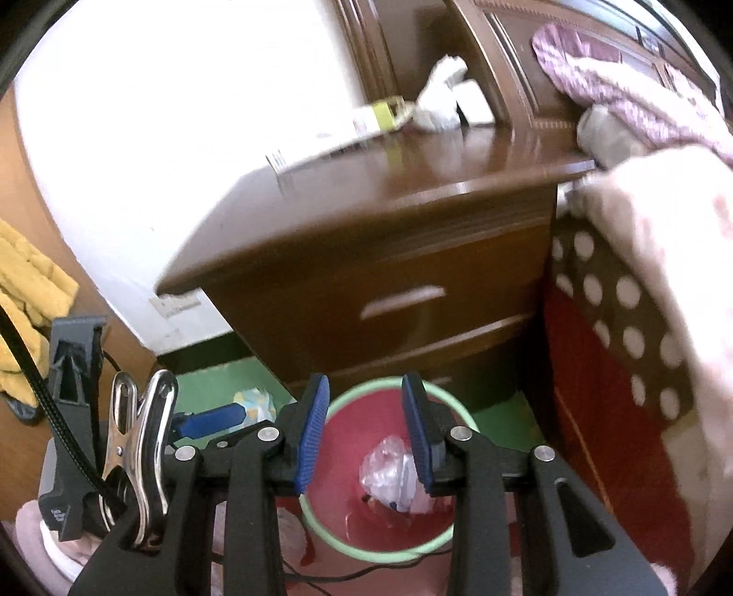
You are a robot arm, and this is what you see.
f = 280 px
(1) Quick check: how far is the surface at (212, 400) from the wipes pack at (252, 401)?
Solution: 21.1 centimetres
(2) I need to know which of the surface at (402, 194) and the long white box at (330, 138) is farther from the camera.
Solution: the long white box at (330, 138)
(3) Could you figure out which of the wipes pack at (252, 401) and the surface at (148, 179) is farther away?
Solution: the wipes pack at (252, 401)
(4) Figure out whether the surface at (212, 400) or the surface at (410, 533) is nearer the camera.
Solution: the surface at (410, 533)
(5) Find the depth of the surface at (308, 171).
Solution: 32.7 centimetres
(6) depth of the surface at (474, 113)
Solution: 33.7 centimetres
(7) Report the point-to-point distance between the surface at (410, 533) and the long white box at (330, 138).
Solution: 64.0 centimetres
(8) How long would a straight line from the surface at (402, 194) to the surface at (308, 171) be?
Solution: 19.1 centimetres
